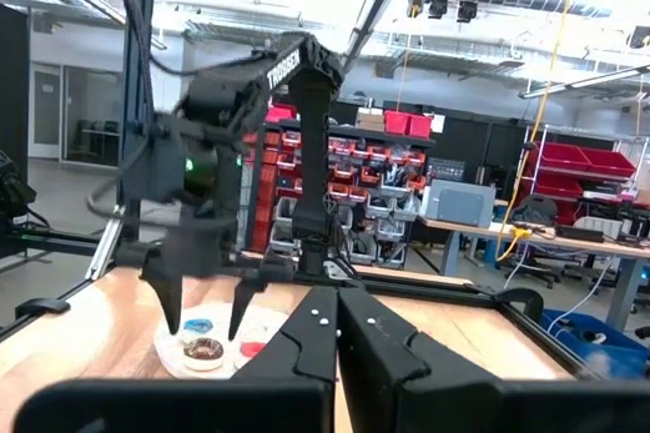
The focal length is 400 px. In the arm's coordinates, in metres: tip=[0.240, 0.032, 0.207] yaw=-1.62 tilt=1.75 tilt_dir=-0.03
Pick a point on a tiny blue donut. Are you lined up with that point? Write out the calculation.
Tiny blue donut: at (200, 325)
Where the gripper would land, going straight down: below the picture
Error right in the picture ≈ -0.111 m
Error up in the picture ≈ 0.379 m
Picture right, in the arm's axes = (cos(yaw), sin(yaw)) = (cos(-1.62), sin(-1.62)) = (-0.049, -0.999)
Picture up, in the arm's axes = (-sin(yaw), cos(yaw)) = (0.999, -0.049)
Move = error right * picture right + error up * picture up = -0.111 * (-0.049, -0.999) + 0.379 * (0.999, -0.049) = (0.384, 0.092) m
New position = tip + move = (0.240, 0.032) + (0.384, 0.092) = (0.624, 0.124) m
Length of the move = sqrt(0.384^2 + 0.092^2) = 0.395 m
Lined up (within 0.02 m)? 0.395 >= 0.02, so no
